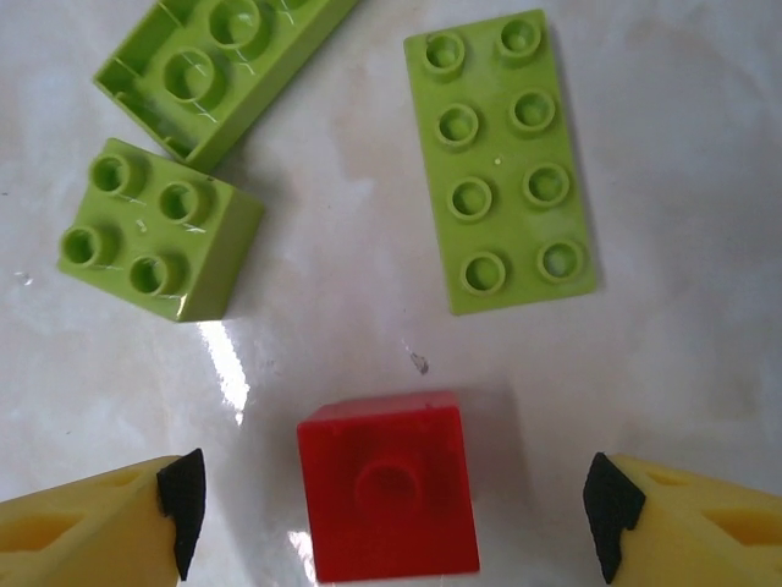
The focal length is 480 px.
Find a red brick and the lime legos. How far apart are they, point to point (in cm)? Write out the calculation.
Red brick: pixel (389, 499), depth ~ 9.1 cm
Lime legos: pixel (153, 232), depth ~ 10.2 cm
Gap in the image plane ~ 7.2 cm
Depth gap = 10.2 - 9.1 = 1.1 cm
Total distance = sqrt(gap in the image plane**2 + depth gap**2) = sqrt(7.2**2 + 1.1**2) = 7.3 cm
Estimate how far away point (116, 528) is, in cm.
6.7
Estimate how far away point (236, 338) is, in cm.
11.9
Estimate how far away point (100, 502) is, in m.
0.07
